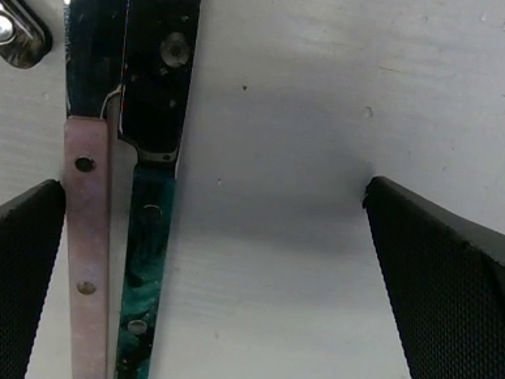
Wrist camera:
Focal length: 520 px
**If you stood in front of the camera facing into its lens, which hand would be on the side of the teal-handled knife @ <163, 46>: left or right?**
right

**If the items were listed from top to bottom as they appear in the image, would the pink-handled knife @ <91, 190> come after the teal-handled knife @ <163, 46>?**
yes

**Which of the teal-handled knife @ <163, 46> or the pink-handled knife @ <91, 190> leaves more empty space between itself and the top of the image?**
the pink-handled knife

